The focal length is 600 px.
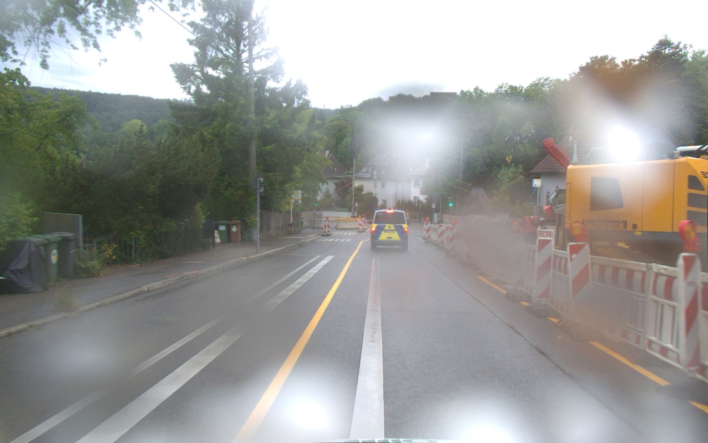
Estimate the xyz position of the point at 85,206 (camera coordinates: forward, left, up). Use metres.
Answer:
(17.67, 8.15, 0.33)

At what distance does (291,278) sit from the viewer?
15.5 meters

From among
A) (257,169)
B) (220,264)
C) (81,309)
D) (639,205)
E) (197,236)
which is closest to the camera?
(81,309)

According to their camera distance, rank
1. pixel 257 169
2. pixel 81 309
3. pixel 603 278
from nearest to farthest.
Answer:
pixel 603 278, pixel 81 309, pixel 257 169

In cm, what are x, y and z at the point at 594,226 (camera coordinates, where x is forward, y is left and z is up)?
(1143, -450, -15)

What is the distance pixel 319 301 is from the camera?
37.0ft

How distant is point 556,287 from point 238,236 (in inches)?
869

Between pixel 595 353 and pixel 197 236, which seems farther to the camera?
pixel 197 236

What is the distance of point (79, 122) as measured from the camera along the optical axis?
33.3 meters

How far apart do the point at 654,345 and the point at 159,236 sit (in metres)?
16.4

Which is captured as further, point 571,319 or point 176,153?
point 176,153

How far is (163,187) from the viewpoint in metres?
19.4

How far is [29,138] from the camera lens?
98.1 ft

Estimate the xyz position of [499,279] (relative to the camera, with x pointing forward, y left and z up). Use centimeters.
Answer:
(1569, -368, -155)

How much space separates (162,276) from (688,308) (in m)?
11.6

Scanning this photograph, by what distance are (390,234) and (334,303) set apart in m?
17.6

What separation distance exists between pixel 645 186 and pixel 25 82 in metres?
30.8

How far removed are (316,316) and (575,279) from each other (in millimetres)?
3924

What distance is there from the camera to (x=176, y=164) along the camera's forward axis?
65.4ft

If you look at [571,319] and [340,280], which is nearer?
[571,319]

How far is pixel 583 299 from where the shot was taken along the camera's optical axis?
848cm

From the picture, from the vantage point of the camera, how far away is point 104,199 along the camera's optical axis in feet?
58.8

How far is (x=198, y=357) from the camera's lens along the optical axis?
6.61m
